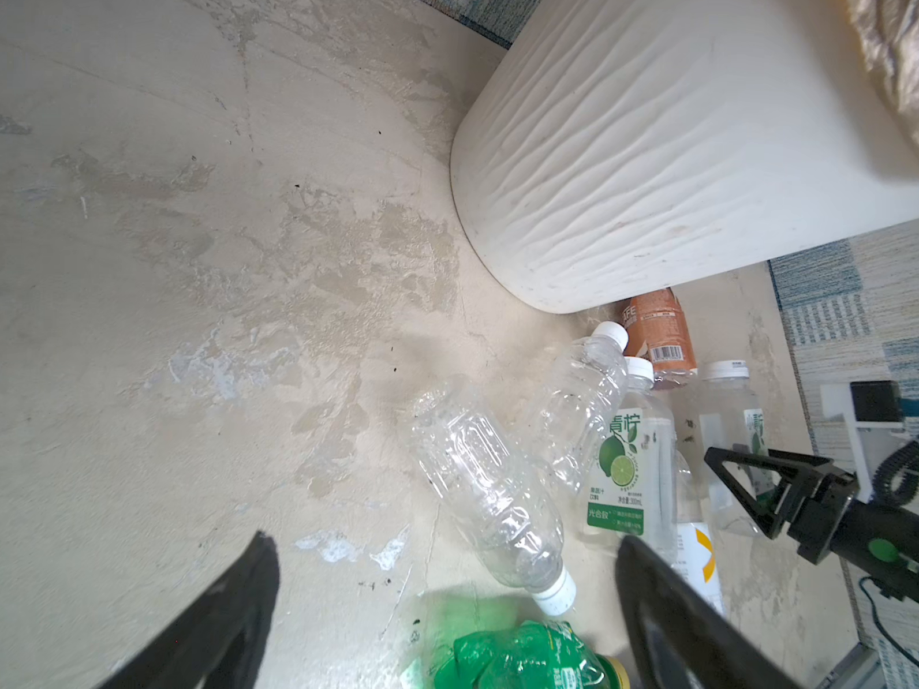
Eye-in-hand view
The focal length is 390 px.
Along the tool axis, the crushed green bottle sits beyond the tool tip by eight centimetres.
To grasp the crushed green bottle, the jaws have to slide right.
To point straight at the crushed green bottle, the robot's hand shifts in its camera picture down.
